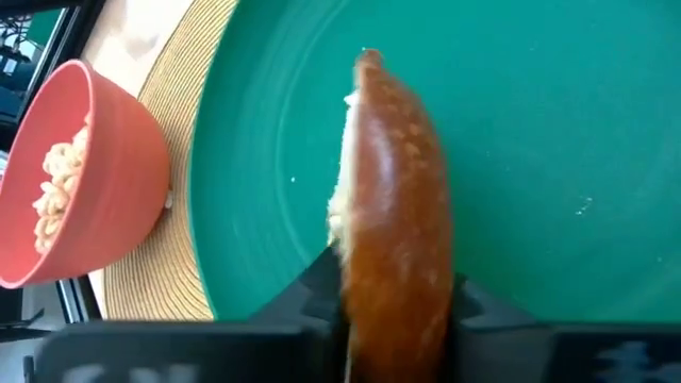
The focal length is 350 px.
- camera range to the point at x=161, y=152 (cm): 23
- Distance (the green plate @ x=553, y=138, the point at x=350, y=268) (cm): 9
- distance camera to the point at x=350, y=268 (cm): 7
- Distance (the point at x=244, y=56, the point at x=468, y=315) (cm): 18
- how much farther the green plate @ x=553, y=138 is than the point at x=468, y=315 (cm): 6
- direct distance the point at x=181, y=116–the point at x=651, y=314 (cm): 32
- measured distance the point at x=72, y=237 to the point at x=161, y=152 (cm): 7
